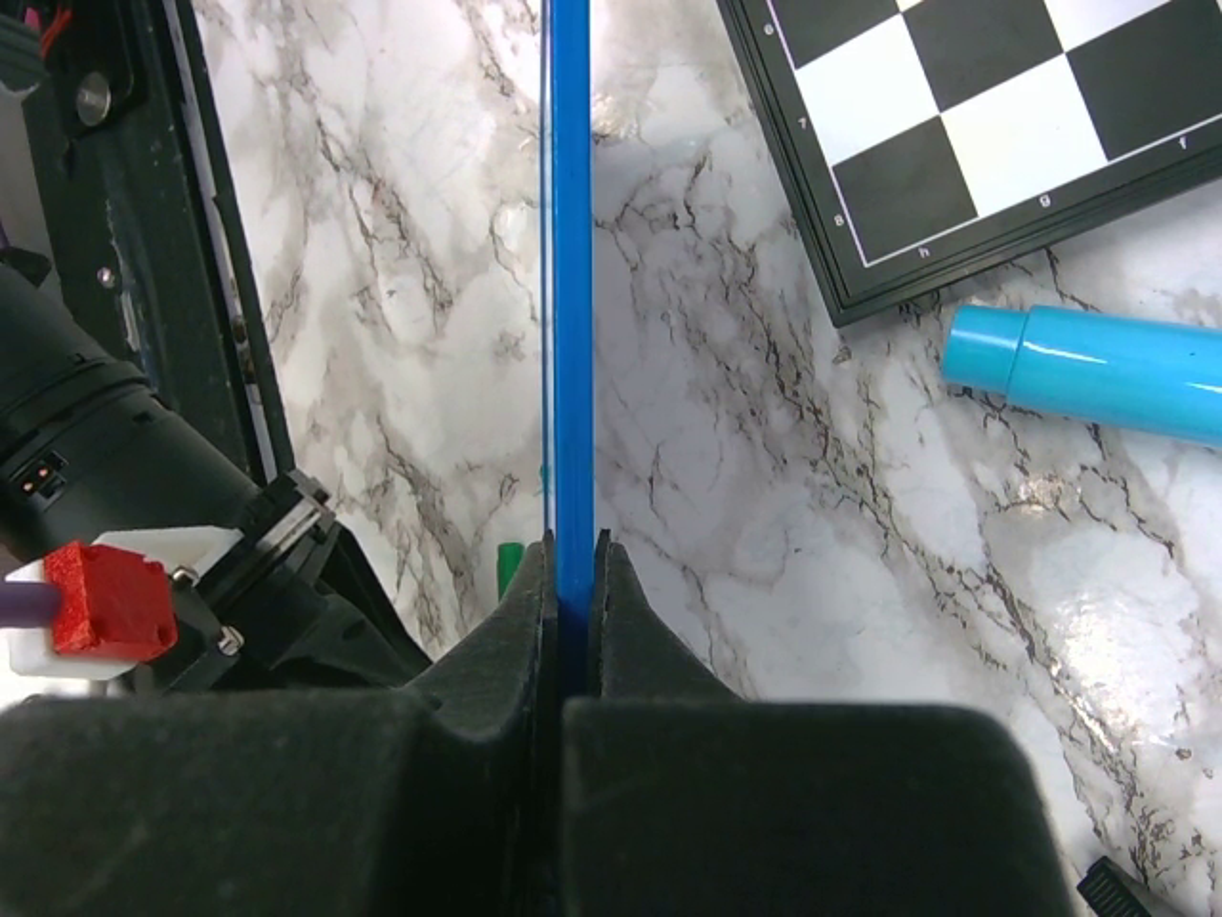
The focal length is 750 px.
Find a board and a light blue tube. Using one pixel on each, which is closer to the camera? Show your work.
Board: pixel (948, 134), depth: about 23.2 cm
Light blue tube: pixel (1114, 371), depth: about 20.9 cm
Compare the depths: 20.9 < 23.2
Closer: light blue tube
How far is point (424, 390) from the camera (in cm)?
35.0
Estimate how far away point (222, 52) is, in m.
0.396
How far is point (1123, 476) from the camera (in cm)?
23.5
